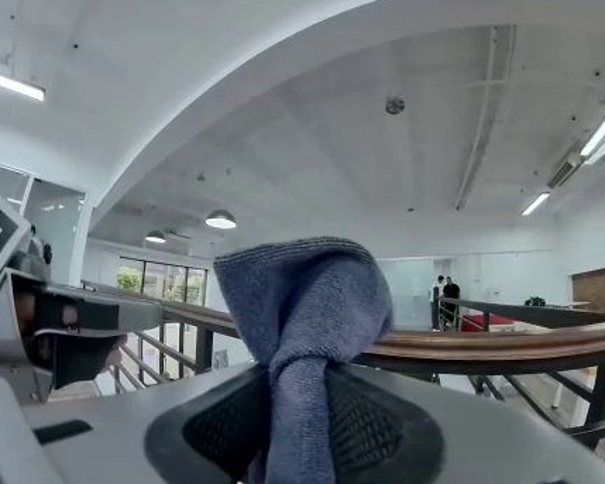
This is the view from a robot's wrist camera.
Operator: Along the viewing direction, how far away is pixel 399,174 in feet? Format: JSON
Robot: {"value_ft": 14.4}
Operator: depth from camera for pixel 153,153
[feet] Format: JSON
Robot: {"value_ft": 5.1}
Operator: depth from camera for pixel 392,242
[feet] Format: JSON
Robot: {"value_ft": 20.5}
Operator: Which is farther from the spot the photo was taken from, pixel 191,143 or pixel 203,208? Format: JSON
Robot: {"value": "pixel 203,208"}
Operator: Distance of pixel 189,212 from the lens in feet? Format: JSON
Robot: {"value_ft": 21.8}
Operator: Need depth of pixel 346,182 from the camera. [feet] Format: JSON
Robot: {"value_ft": 16.3}
